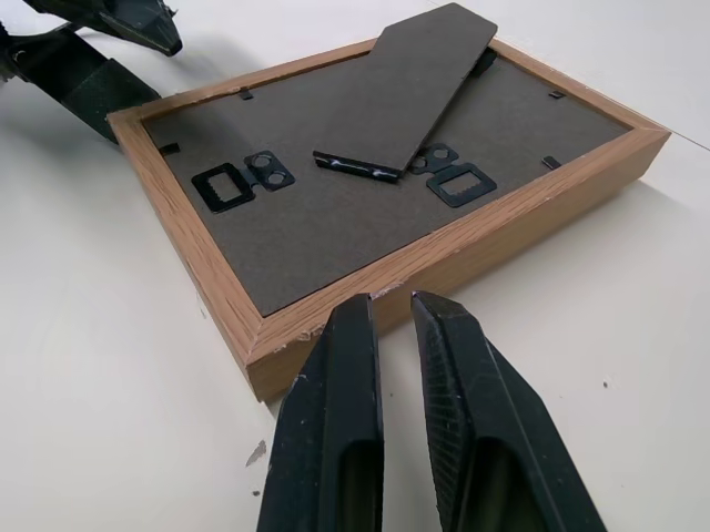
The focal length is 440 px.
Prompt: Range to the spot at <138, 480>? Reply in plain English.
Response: The distance from the camera to the spot at <138, 480> is 10.3 centimetres.

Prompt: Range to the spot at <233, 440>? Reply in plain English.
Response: The distance from the camera to the spot at <233, 440> is 11.0 centimetres.

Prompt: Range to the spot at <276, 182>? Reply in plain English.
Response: The distance from the camera to the spot at <276, 182> is 14.8 centimetres.

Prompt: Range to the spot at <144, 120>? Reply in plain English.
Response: The distance from the camera to the spot at <144, 120> is 17.2 centimetres.

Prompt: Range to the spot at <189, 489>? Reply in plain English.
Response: The distance from the camera to the spot at <189, 489> is 10.2 centimetres.

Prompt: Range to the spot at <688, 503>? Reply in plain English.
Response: The distance from the camera to the spot at <688, 503> is 10.4 centimetres.

